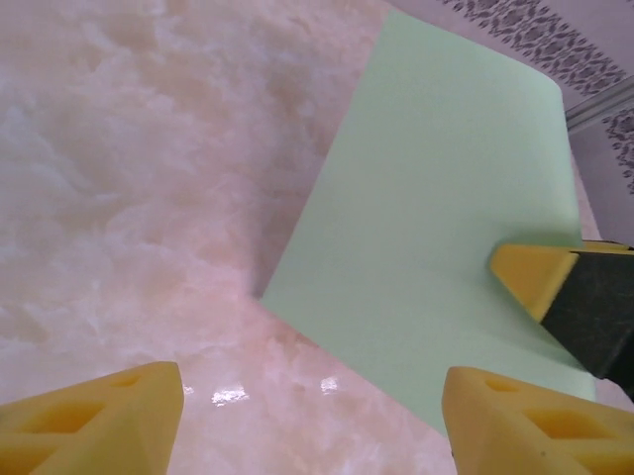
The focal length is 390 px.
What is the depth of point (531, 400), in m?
0.07
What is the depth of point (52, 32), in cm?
25.5
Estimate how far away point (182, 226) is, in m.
0.27
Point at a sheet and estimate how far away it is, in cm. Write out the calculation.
Position in the image: (436, 219)
Endpoints: (404, 404), (548, 78)
Size in the image = √((548 − 404)² + (404 − 78)²) = 356 px
True size ≈ 18.4 cm
Distance = focal length × true size / size in the image = 390 × 18.4 / 356 = 20.2 cm
